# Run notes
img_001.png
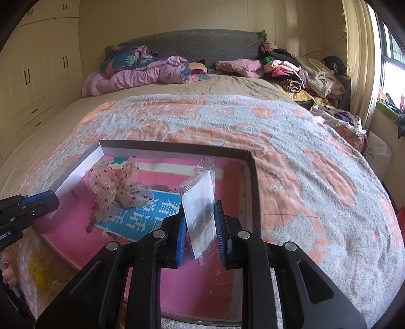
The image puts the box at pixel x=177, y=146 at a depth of 0.252 meters.
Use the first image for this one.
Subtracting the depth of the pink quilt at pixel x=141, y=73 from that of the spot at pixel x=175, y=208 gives -0.843 meters.
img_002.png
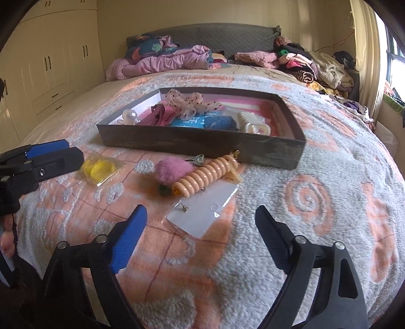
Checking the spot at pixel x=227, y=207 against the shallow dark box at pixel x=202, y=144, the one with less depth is the spot at pixel x=227, y=207.
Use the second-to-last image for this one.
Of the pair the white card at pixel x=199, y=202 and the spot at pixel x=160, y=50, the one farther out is the spot at pixel x=160, y=50.
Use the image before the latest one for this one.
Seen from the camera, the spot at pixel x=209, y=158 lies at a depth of 0.248 meters.
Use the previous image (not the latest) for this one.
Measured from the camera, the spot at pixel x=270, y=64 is 1.122 meters away.
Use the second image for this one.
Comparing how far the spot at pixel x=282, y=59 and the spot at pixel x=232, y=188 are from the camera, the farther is the spot at pixel x=282, y=59.
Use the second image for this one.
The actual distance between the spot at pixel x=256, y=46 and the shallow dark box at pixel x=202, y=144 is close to 2.012 meters.
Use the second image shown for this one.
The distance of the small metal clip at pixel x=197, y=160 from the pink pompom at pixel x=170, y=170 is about 0.032 meters.
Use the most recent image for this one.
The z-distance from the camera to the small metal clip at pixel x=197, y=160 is 0.157 meters.
